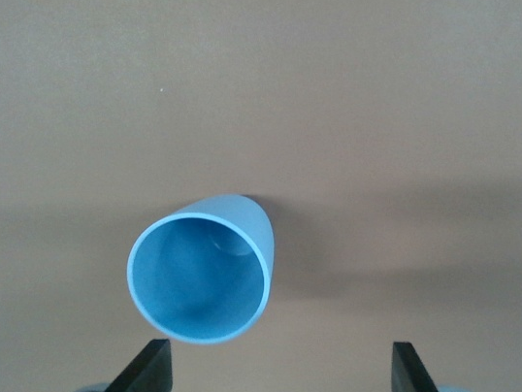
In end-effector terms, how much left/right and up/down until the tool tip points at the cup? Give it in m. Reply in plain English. About 0.070 m to the left and 0.007 m up.
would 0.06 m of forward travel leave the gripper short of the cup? Yes
